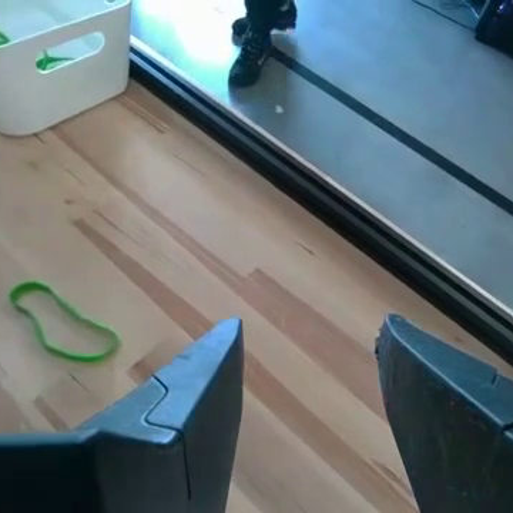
1. fingers -> the white basket near (24, 99): lateral, vertical, depth, in millimeters? Number only. Positive means right and down and forward.
-193, -46, 260
